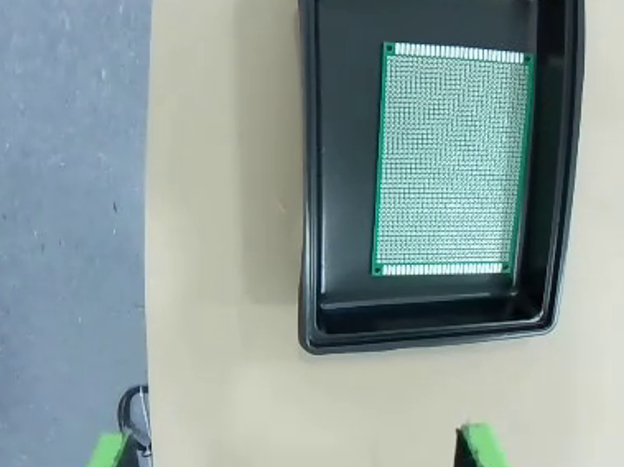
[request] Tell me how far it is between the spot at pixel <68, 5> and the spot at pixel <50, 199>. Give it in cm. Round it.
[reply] It comes to 40cm.
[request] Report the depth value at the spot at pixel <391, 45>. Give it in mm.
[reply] It's roughly 274mm from the lens.
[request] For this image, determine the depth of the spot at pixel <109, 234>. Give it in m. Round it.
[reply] I'd say 1.18m.
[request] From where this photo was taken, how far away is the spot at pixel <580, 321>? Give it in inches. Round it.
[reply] That's 13in.
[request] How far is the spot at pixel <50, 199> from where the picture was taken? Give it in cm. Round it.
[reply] Somewhere near 114cm.
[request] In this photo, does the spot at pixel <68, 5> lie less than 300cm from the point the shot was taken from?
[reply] Yep.
